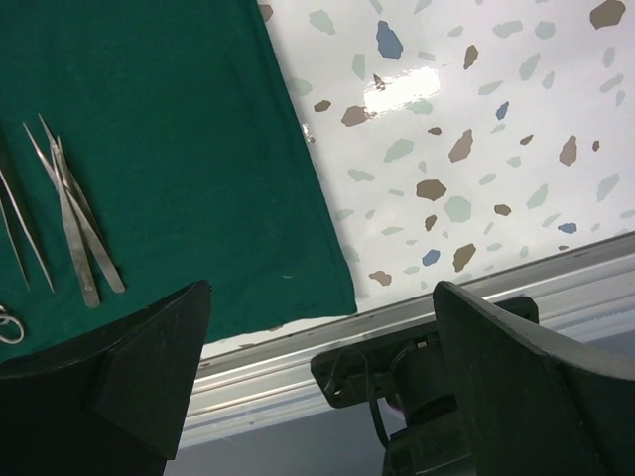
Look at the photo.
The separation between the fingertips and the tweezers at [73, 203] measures 7.7 inches.
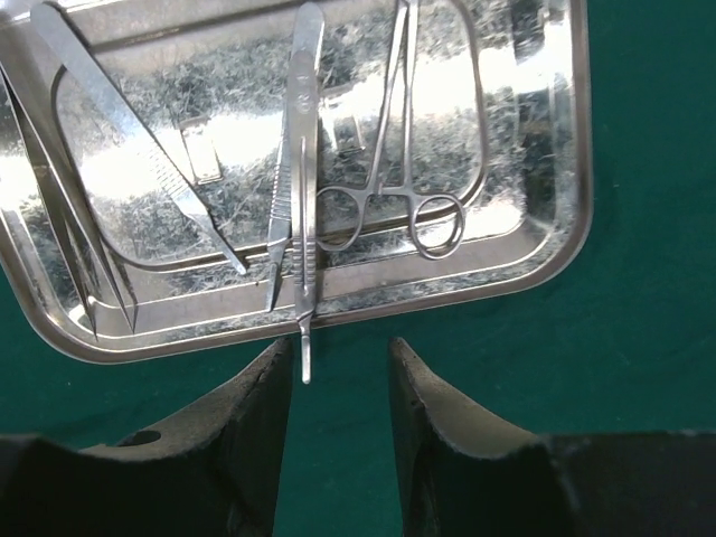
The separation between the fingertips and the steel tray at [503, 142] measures 4.2 inches.
